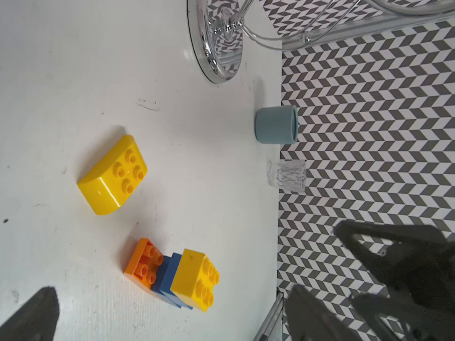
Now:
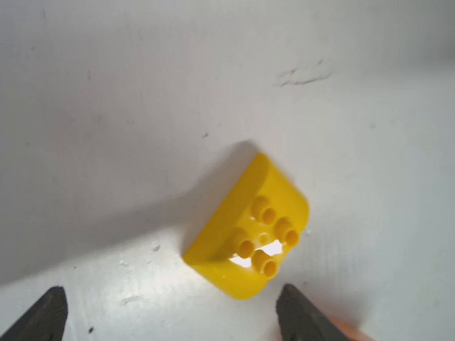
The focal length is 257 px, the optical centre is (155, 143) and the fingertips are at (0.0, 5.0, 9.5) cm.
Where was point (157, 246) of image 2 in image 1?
[64, 170]
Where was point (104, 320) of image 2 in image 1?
[19, 215]
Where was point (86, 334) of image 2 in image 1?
[3, 223]
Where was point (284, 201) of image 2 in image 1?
[139, 157]
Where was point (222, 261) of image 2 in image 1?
[105, 179]
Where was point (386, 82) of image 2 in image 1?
[179, 125]
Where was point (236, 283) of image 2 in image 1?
[105, 199]
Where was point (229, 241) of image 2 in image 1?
[112, 167]
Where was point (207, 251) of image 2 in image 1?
[97, 173]
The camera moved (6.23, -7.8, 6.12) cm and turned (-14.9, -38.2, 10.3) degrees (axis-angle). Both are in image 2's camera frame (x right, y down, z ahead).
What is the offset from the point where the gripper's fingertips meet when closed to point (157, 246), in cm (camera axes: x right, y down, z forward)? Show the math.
In image 1: (64, 170)
Lens distortion: small
With the camera's turn undone = (64, 170) rotated by (14.9, 38.2, -10.3) degrees = (242, 100)
Shift in y = 100 - 246 = -146 px
Pixels from centre = 100 - 143 = -43 px
Depth = (focal length × move down - pixels from centre × move ahead) / shift = (257 × (-7.8) - (-43) × 6.12) / (-146) = (-2004.6 - (-263.16)) / (-146) = -1741.44 / (-146) = 11.9 cm
Right of the camera ≈ 0.1 cm
Down from the camera ≈ 4.4 cm
Offset = (right, down, depth) - fingertips = (0.1, 4.4, 11.9) - (0.0, 5.0, 9.5) = (0.1, -0.6, 2.4) cm
Between the fingers? no
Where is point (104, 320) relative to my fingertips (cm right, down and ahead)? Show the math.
In image 1: (19, 215)
Lens distortion: small
With the camera's turn undone = (19, 215) rotated by (14.9, 38.2, -10.3) degrees = (210, 146)
Shift in y = 146 - 320 = -174 px
Pixels from centre = 146 - 143 = 3 px
Depth = (focal length × move down - pixels from centre × move ahead) / shift = (257 × (-7.8) - 3 × 6.12) / (-174) = (-2004.6 - 18.36) / (-174) = -2022.96 / (-174) = 11.6 cm
Right of the camera ≈ -2.3 cm
Down from the camera ≈ 7.4 cm
Offset = (right, down, depth) - fingertips = (-2.3, 7.4, 11.6) - (0.0, 5.0, 9.5) = (-2.3, 2.4, 2.1) cm
Between the fingers? no
